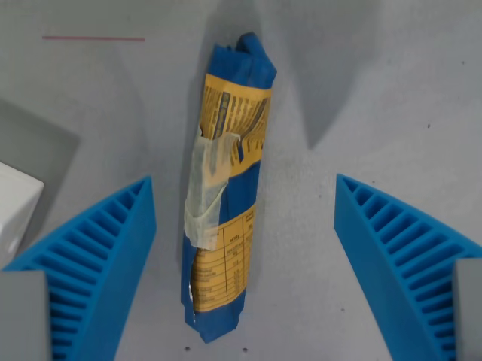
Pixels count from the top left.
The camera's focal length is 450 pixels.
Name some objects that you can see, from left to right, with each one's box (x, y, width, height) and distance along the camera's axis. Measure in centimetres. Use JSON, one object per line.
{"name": "white box", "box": [0, 163, 44, 105], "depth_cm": 22.1}
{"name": "blue folded wrapper", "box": [182, 33, 94, 310], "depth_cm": 18.0}

